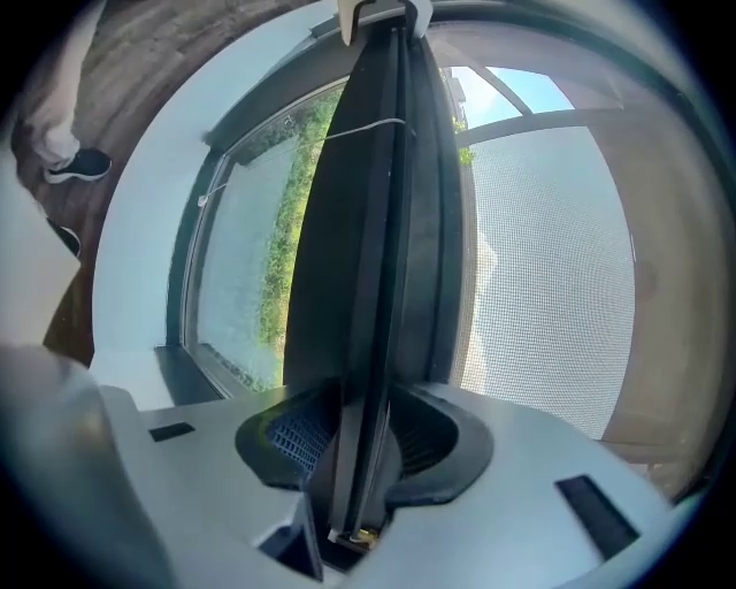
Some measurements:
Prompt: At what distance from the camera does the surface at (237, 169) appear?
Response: 23.3 inches

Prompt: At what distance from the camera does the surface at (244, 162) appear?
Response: 23.2 inches

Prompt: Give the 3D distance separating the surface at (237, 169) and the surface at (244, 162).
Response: 1.8 inches

